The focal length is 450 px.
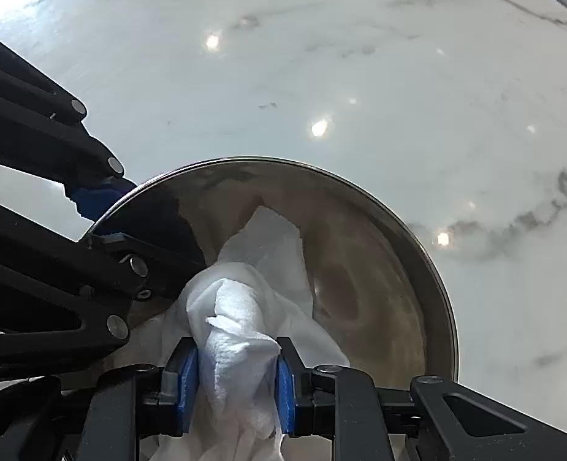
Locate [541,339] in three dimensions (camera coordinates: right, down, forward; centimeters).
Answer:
(14.0, 5.7, 21.5)

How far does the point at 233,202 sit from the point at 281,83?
0.467ft

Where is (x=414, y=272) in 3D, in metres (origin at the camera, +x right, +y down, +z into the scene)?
(0.042, 0.013, 0.141)

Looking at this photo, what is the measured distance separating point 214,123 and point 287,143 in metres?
0.04

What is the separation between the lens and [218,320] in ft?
0.41

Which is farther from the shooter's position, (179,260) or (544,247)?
(544,247)

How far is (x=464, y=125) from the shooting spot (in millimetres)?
267

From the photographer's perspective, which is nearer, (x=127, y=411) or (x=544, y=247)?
(x=127, y=411)

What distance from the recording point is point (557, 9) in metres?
0.35

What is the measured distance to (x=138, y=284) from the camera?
0.435ft

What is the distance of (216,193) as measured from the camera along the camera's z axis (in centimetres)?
14.7

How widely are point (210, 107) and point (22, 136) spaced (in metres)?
0.14

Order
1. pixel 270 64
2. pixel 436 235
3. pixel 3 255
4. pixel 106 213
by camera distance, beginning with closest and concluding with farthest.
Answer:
pixel 3 255, pixel 106 213, pixel 436 235, pixel 270 64

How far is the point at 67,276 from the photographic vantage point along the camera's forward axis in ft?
0.36

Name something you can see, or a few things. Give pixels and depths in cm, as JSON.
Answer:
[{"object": "marble table", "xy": [423, 42], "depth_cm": 29.6}, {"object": "shiny steel bowl", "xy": [386, 281], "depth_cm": 14.6}, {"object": "crumpled white cloth", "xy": [239, 349], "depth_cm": 12.1}]

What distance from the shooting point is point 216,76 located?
0.27m

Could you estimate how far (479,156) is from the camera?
0.847 feet

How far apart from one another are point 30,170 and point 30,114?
0.066 ft
